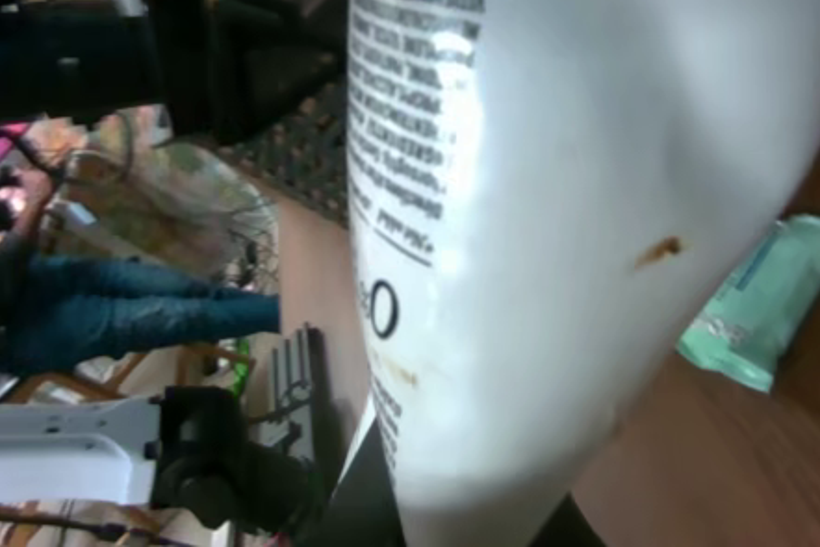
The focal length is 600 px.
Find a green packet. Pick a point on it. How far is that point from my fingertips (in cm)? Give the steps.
Where the fingertips would meet: pixel (449, 432), depth ≈ 9.5 cm
Green packet: pixel (735, 342), depth ≈ 37.0 cm
Forward = object depth − fingertip depth = 37.0 − 9.5 = 27.5 cm
Right of the fingertips ≈ 17.6 cm
Down from the fingertips ≈ 4.6 cm
Straight-line distance = √(forward² + right² + down²) = √(27.5² + 17.6² + 4.6²) = 33.0 cm
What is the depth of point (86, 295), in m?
1.724
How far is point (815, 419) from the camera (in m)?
0.346
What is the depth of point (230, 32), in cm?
28.9
